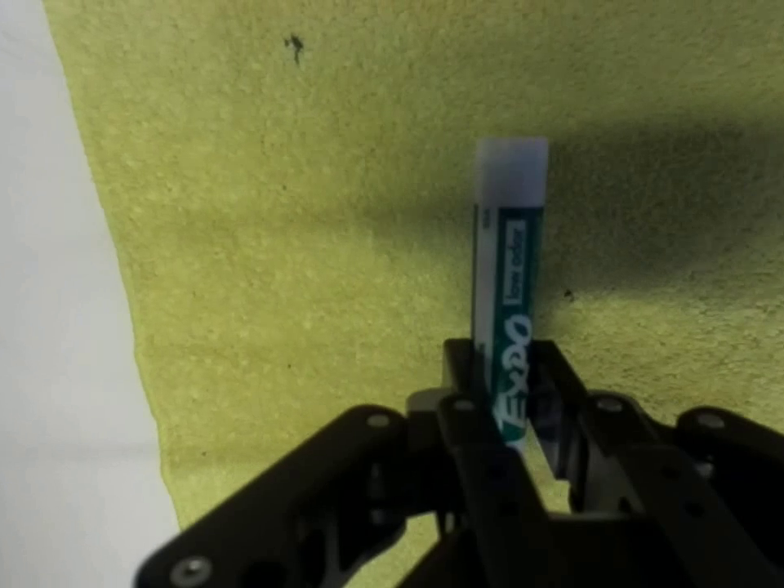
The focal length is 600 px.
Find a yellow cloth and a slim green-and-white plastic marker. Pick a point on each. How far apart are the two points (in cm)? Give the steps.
Yellow cloth: at (719, 109), depth: about 16.3 cm
Slim green-and-white plastic marker: at (512, 158), depth: about 14.8 cm
Gap across the image: about 6.2 cm
Depth gap = 16.3 - 14.8 = 1.5 cm
Total distance = sqrt(gap across the image^2 + depth gap^2) = sqrt(6.2^2 + 1.5^2) = 6.4 cm
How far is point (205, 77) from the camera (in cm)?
18.4
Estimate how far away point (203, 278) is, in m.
0.21
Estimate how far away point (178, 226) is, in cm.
20.2
